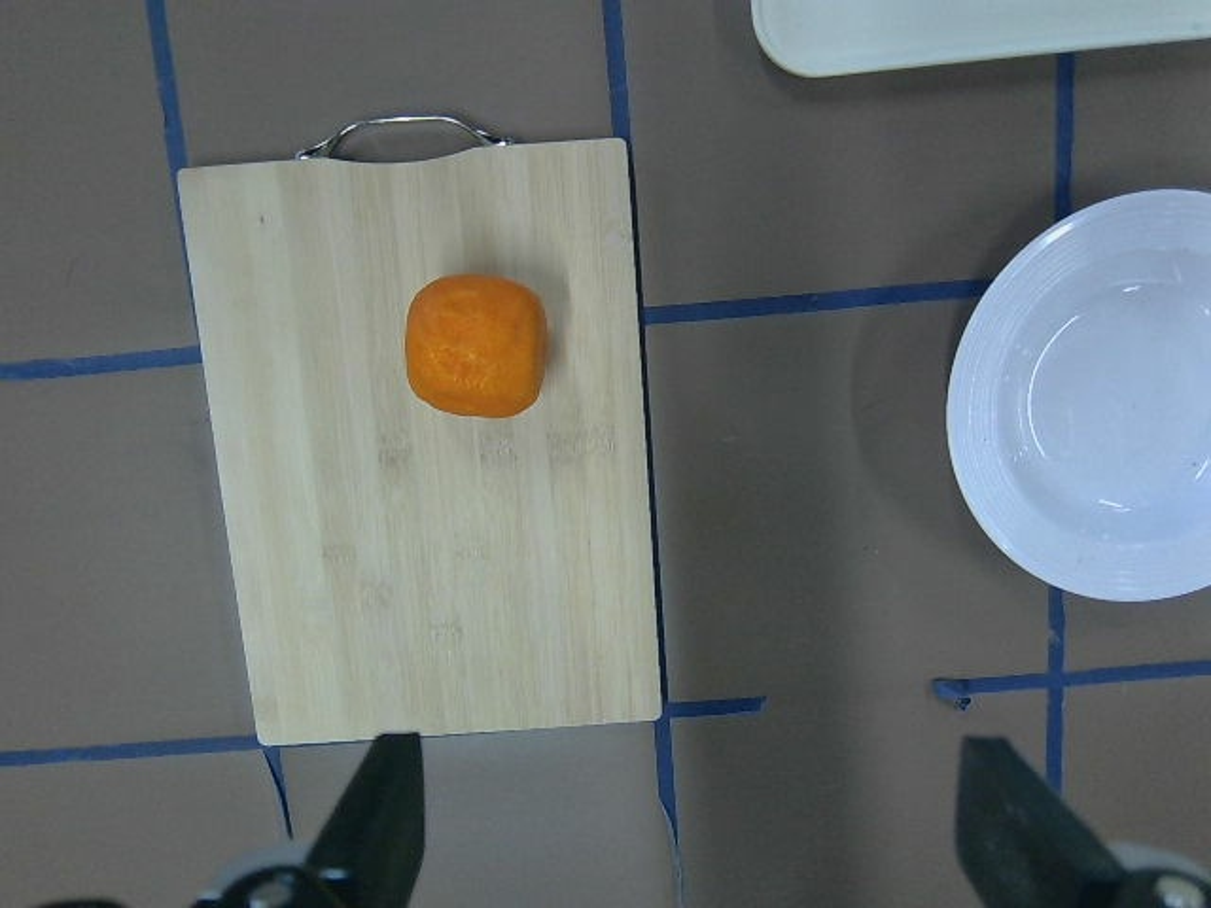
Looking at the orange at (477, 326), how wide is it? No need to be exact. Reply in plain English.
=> It's about 3 inches across.
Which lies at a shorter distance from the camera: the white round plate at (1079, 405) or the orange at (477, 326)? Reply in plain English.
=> The nearer one is the orange.
